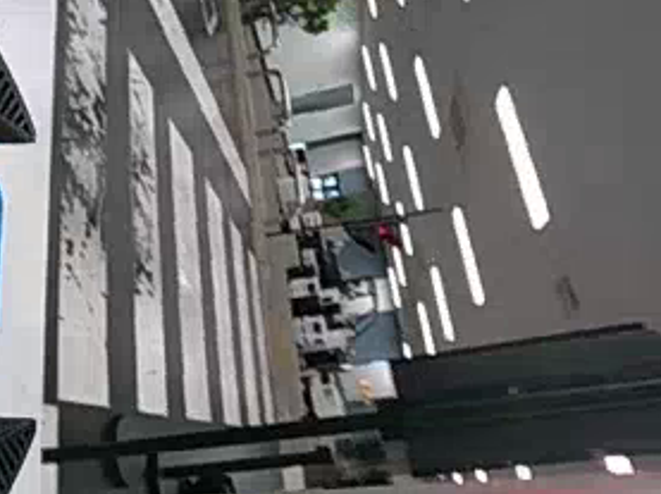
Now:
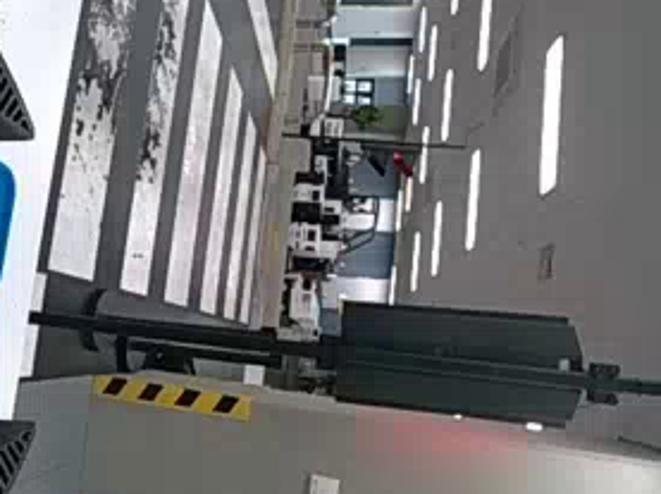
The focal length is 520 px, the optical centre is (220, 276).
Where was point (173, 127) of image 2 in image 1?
[161, 240]
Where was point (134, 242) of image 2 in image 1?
[144, 358]
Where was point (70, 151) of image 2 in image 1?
[62, 270]
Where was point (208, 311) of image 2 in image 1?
[234, 423]
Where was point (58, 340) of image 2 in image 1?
[81, 479]
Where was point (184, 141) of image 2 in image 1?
[175, 252]
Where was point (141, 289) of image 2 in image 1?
[161, 409]
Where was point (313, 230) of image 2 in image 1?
[317, 322]
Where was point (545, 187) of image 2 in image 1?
[538, 222]
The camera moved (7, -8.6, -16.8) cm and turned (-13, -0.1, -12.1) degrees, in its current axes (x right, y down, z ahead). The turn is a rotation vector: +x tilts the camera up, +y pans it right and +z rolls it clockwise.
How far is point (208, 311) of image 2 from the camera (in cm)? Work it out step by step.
Same point in image 1: (234, 423)
Lens distortion: small
Without the rotation = (234, 423) rotated by (13, 0.1, 12.1) degrees = (217, 302)
Disparity in x = 217 - 208 = 9 px, too small to triangulate
Estimated depth ~ 472.3 cm
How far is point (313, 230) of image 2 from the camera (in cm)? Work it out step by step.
Same point in image 1: (317, 322)
Lens distortion: small
Without the rotation = (317, 322) rotated by (13, 0.1, 12.1) degrees = (319, 224)
Disparity in x = 319 - 313 = 6 px, too small to triangulate
Estimated depth ~ 970.0 cm
